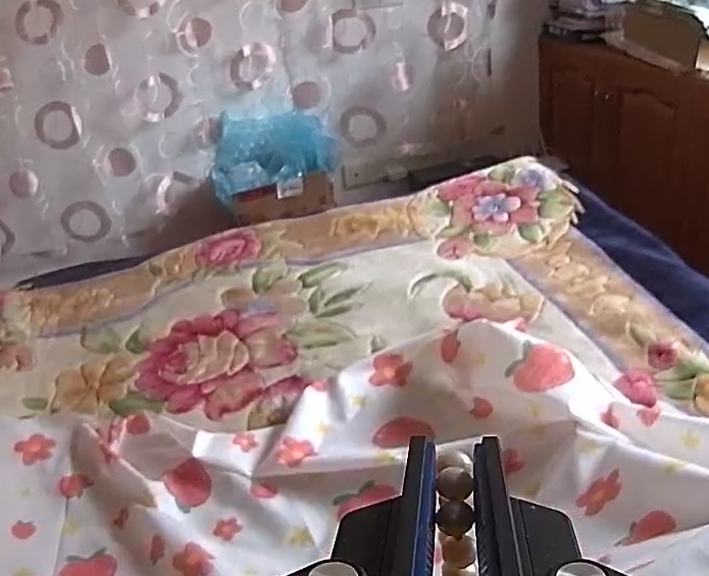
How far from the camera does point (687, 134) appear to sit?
1.491 metres

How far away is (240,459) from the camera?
0.776m

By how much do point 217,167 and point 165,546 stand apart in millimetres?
1466

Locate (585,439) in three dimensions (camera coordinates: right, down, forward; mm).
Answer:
(244, 164, 627)

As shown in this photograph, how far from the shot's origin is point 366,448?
0.781m

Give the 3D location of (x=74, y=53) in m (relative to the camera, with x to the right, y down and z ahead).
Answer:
(-0.840, -0.675, 1.623)

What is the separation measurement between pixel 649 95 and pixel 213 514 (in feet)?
5.175

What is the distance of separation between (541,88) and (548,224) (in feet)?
3.626

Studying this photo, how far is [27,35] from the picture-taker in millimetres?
1547

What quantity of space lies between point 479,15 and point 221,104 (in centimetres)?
87.5

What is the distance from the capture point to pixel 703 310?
3.052ft

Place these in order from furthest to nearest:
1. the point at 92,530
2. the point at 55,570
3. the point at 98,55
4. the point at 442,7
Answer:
the point at 442,7, the point at 98,55, the point at 92,530, the point at 55,570

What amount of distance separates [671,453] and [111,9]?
1761mm

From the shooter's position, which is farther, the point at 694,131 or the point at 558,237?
the point at 694,131

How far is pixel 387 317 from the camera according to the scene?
3.403 ft

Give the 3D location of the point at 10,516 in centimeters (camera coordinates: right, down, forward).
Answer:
(-47.2, 29.5, 71.1)

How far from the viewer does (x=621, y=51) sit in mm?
1692

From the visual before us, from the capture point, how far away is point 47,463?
0.814m

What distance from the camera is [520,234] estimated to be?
3.981ft

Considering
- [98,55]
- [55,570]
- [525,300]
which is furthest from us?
[98,55]

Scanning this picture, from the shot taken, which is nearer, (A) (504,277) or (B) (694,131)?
(A) (504,277)

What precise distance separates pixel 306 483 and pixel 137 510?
0.216 meters
